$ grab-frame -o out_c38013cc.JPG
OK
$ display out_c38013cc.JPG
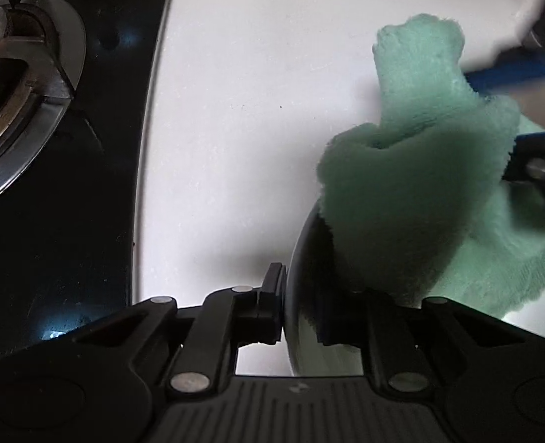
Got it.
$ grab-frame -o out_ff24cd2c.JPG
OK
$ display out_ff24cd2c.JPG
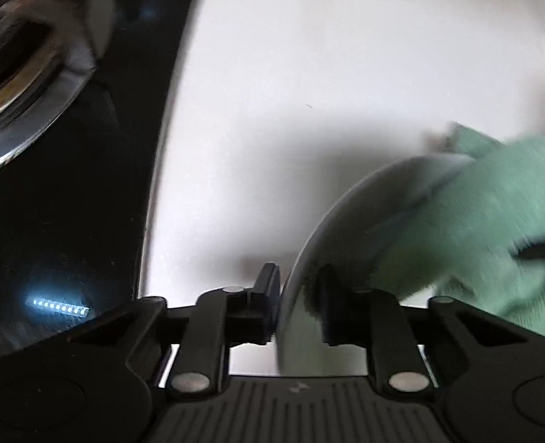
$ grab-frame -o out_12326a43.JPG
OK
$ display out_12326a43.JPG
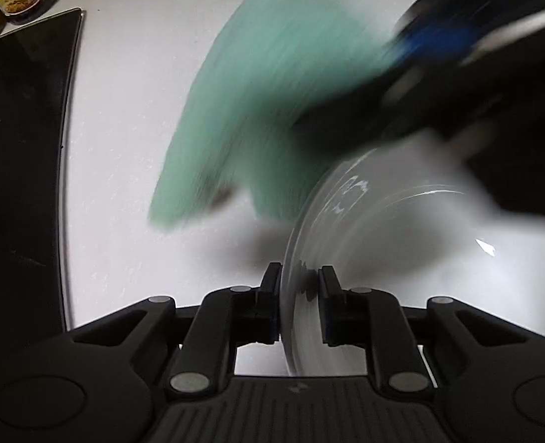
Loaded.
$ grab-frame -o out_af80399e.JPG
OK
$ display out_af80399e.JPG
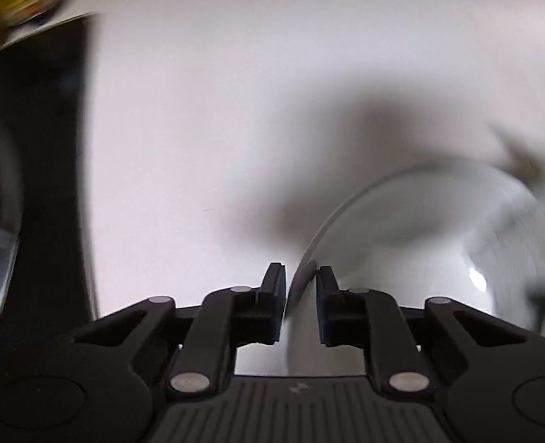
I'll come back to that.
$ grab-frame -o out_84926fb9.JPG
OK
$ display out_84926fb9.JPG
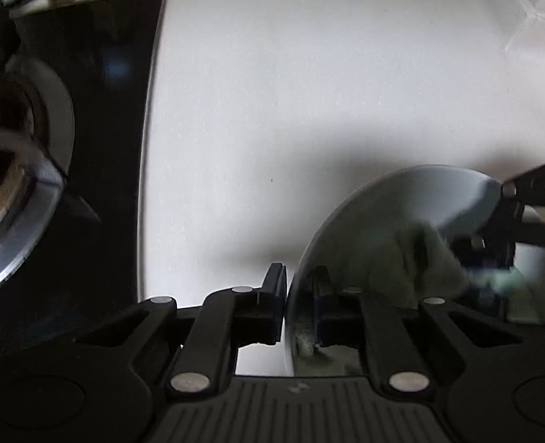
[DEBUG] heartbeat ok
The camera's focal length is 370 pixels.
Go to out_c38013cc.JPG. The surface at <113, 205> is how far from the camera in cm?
approx. 21.4 centimeters
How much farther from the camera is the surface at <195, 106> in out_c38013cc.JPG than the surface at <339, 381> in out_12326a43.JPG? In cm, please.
17.6 centimeters
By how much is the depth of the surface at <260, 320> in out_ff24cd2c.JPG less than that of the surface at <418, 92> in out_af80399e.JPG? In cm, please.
18.2 centimeters
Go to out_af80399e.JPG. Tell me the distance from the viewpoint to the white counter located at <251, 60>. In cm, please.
approx. 28.0 centimeters
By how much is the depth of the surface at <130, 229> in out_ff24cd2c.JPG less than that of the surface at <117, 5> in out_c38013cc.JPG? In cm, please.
4.3 centimeters
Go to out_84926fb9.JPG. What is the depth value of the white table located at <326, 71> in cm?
approx. 28.9 centimeters
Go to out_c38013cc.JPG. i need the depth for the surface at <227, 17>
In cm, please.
approx. 26.2 centimeters
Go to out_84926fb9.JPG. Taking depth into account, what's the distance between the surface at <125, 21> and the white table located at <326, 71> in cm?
approx. 18.4 centimeters
